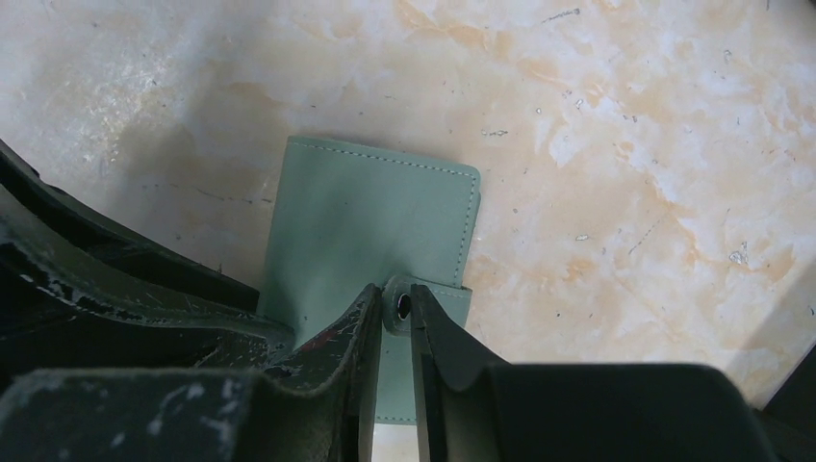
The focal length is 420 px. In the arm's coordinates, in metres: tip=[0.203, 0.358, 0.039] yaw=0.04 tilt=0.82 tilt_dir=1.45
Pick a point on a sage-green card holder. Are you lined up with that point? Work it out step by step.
Sage-green card holder: at (378, 206)
Spot straight below the gripper: (395, 288)
Error right in the image ≈ -0.006 m
Error up in the image ≈ 0.030 m
Image right, in the arm's axes = (cos(yaw), sin(yaw)) = (cos(0.04), sin(0.04)) = (0.999, 0.040)
Image up, in the arm's axes = (-sin(yaw), cos(yaw)) = (-0.040, 0.999)
Move = error right × image right + error up × image up = -0.006 × (0.999, 0.040) + 0.030 × (-0.040, 0.999) = (-0.007, 0.030) m
New position = tip + move = (0.203, 0.358) + (-0.007, 0.030) = (0.196, 0.388) m
Length of the move = √((-0.007)² + 0.030²) = 0.031 m
Lined up (within 0.02 m)? 0.031 ≥ 0.02, so no
